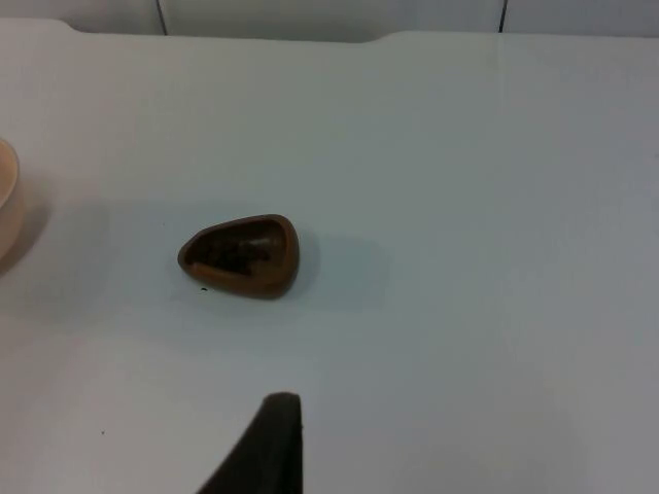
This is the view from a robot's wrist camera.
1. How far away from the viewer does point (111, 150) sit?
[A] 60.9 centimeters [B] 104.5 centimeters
[A]
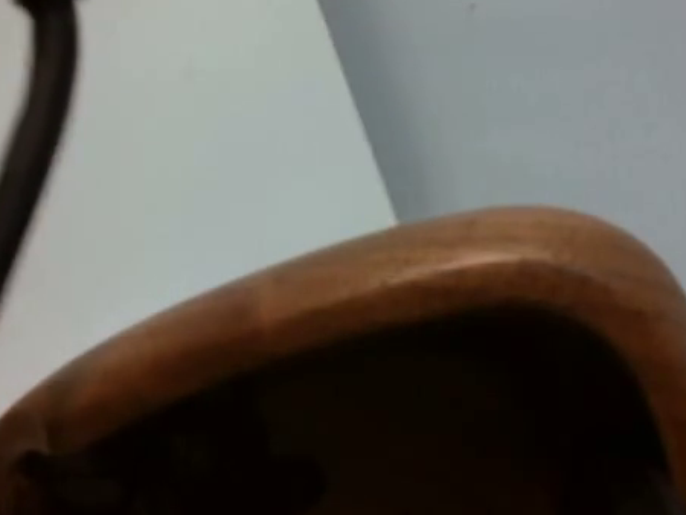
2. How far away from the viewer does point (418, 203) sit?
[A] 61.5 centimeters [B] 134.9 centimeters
[A]
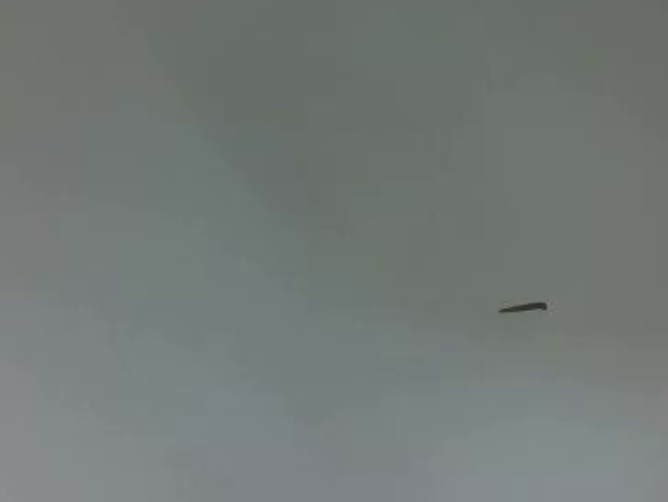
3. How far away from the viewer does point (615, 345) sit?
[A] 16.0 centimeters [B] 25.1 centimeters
[B]
